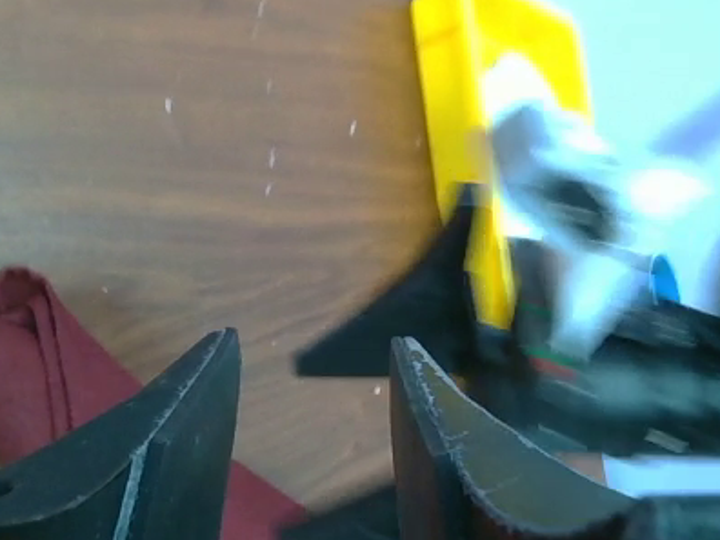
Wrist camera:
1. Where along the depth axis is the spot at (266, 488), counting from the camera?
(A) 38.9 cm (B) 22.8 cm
(A) 38.9 cm
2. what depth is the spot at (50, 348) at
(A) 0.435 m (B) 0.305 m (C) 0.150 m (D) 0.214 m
(B) 0.305 m
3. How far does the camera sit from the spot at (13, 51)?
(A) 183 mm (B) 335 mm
(B) 335 mm
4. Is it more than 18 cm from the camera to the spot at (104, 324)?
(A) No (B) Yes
(B) Yes
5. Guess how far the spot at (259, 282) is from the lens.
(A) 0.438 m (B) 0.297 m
(A) 0.438 m
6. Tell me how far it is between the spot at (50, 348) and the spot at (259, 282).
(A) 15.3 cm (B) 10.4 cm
(A) 15.3 cm
